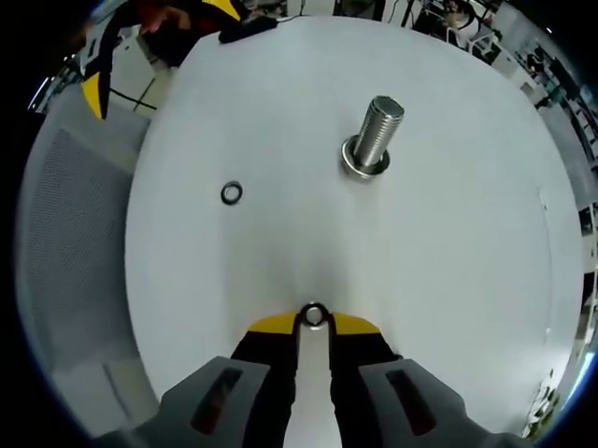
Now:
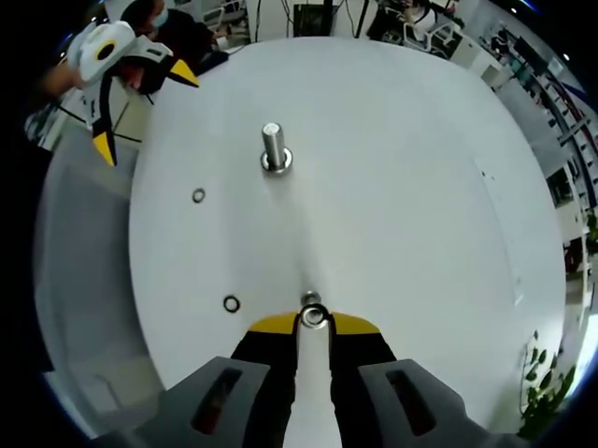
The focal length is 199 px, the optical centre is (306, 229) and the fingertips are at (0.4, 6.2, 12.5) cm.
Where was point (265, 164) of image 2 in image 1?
[348, 160]
